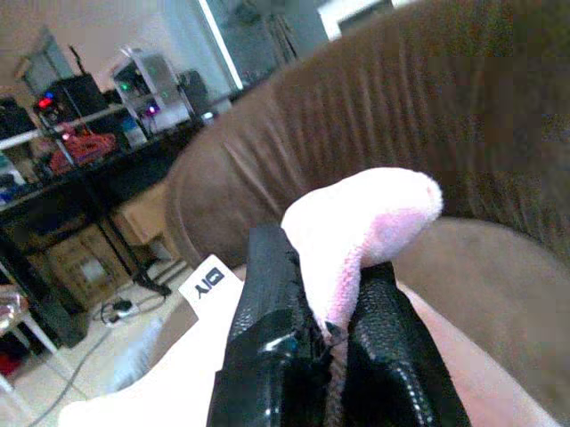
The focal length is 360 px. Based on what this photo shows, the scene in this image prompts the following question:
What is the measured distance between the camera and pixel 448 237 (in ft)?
1.770

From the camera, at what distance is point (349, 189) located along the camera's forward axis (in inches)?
2.68

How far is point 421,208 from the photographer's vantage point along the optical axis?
6.4 centimetres

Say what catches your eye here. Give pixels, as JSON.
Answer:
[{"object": "white tag", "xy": [206, 283]}]

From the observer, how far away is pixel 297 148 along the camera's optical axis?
750 millimetres

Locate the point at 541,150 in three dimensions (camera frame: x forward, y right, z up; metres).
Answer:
(0.388, 0.276, 0.064)

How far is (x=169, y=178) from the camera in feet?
2.564

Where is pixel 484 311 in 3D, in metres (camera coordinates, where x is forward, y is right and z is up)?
(0.384, 0.212, -0.108)

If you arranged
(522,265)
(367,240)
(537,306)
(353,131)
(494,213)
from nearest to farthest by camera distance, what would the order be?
(367,240) → (537,306) → (522,265) → (494,213) → (353,131)

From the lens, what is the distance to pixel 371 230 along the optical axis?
6.3 centimetres

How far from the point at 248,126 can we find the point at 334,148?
0.198m

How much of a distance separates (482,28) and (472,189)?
0.735ft

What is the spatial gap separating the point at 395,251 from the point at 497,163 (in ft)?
1.633

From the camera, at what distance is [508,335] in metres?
0.349

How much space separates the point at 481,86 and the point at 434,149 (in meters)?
0.113

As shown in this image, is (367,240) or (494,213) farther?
(494,213)

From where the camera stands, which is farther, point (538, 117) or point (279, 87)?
point (279, 87)

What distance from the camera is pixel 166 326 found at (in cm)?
66.6
